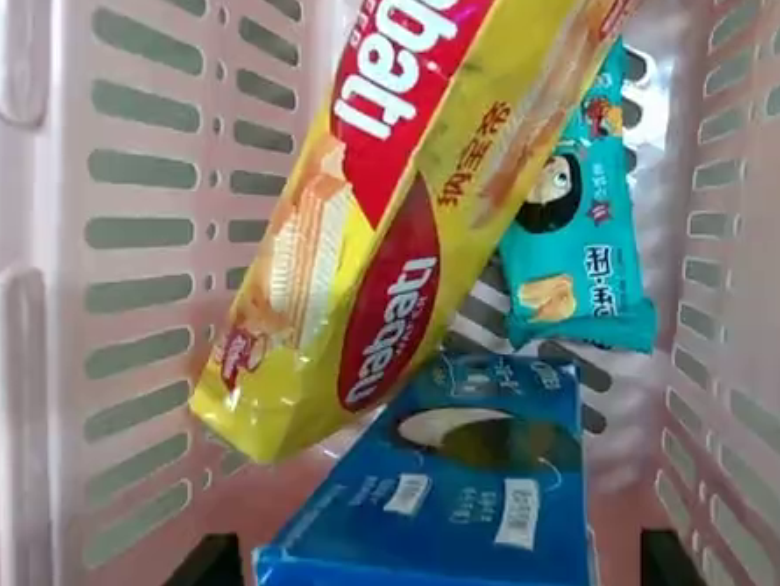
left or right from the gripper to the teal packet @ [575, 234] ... right
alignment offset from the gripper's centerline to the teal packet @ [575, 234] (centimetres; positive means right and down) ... [4, -7]
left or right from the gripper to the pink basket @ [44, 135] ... left
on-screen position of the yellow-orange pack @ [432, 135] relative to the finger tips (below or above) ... above
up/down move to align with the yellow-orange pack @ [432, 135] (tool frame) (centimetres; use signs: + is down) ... -9
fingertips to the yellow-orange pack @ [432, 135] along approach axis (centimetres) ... 3
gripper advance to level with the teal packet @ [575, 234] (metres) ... 0.09
